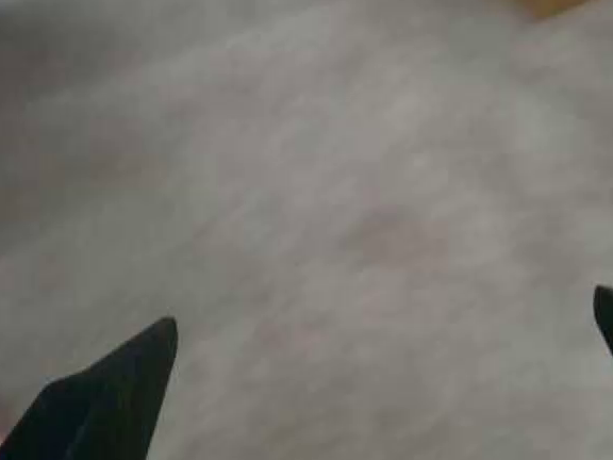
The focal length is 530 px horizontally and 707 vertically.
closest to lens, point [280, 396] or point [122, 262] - Point [280, 396].
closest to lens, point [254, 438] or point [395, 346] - Point [254, 438].
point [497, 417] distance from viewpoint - 36.0 centimetres.
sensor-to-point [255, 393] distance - 36.3 centimetres.
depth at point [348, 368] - 38.3 centimetres.
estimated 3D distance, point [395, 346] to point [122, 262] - 21.7 centimetres.
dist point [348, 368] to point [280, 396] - 5.4 centimetres.
